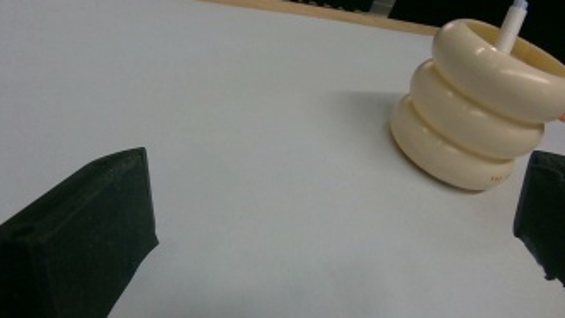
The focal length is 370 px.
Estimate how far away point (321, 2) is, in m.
2.613
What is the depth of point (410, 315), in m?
0.182
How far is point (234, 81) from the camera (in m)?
0.293
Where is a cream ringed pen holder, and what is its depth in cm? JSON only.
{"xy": [480, 103], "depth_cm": 24.1}
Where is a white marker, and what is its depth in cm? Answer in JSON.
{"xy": [518, 9], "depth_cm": 26.8}
